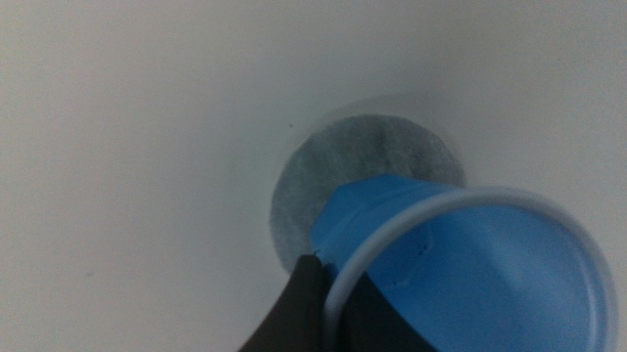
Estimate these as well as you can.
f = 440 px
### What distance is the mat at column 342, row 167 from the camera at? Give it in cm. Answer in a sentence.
The depth is 20.2 cm.

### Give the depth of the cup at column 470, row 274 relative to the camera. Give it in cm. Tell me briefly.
Approximately 19.1 cm.

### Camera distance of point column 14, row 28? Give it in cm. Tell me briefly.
Somewhere near 18.7 cm.

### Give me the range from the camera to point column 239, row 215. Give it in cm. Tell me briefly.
Somewhere near 20.1 cm.

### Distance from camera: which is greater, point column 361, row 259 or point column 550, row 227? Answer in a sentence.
Point column 550, row 227 sits farther back.

